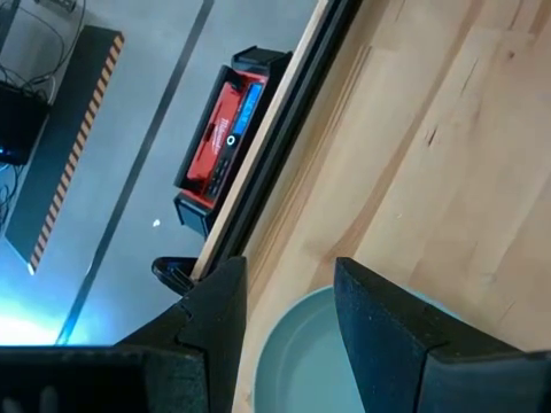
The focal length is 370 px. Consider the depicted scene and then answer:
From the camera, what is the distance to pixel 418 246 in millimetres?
273

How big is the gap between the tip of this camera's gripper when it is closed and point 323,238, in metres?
0.205

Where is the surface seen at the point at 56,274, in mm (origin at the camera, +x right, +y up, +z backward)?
(-1256, -392, -2071)

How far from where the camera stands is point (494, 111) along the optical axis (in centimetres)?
26.2

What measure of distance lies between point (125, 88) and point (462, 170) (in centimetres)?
206.3

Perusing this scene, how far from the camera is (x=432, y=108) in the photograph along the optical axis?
0.932 ft

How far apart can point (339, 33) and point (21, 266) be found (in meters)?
2.646

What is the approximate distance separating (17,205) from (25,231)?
0.233 m

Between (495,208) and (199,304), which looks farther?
(495,208)

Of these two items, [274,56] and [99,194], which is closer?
[274,56]

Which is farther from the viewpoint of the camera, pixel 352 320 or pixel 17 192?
pixel 17 192

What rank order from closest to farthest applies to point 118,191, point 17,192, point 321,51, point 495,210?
point 495,210 → point 321,51 → point 118,191 → point 17,192

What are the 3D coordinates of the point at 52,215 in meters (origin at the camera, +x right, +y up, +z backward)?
(-1.350, -0.052, -2.185)

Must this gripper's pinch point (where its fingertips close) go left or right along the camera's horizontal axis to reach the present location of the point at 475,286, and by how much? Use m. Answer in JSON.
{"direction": "right", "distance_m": 0.127}

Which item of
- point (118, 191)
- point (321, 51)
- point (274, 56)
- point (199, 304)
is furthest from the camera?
point (118, 191)

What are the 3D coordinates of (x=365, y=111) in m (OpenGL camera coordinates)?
(0.074, 0.078, -0.311)

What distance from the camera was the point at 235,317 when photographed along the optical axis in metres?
0.080

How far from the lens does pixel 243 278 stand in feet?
0.299

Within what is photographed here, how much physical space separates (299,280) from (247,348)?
0.080m

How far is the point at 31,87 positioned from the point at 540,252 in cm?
302.0

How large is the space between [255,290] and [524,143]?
234 millimetres

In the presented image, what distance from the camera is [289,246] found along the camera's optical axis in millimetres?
327

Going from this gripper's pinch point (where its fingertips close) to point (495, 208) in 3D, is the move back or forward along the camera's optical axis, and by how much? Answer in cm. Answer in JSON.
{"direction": "forward", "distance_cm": 14.2}

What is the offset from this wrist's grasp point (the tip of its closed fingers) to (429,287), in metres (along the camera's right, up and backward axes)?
(0.102, -0.037, -0.154)

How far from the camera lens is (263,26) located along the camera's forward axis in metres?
1.533

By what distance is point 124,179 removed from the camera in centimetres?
186.5

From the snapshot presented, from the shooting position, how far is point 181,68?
5.794 ft
